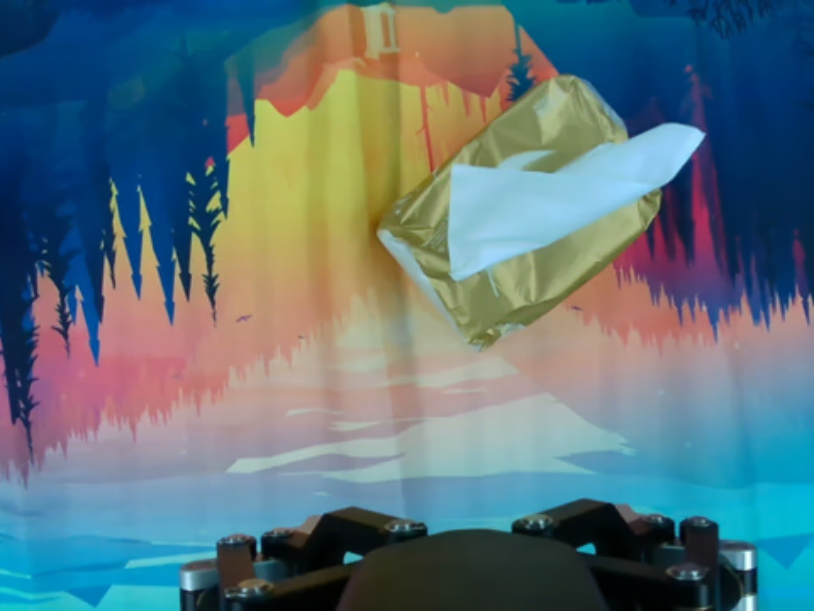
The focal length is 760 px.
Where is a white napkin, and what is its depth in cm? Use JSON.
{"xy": [519, 209], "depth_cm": 36.0}
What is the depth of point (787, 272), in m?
0.444
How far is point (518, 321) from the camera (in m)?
0.403
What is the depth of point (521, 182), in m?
0.359
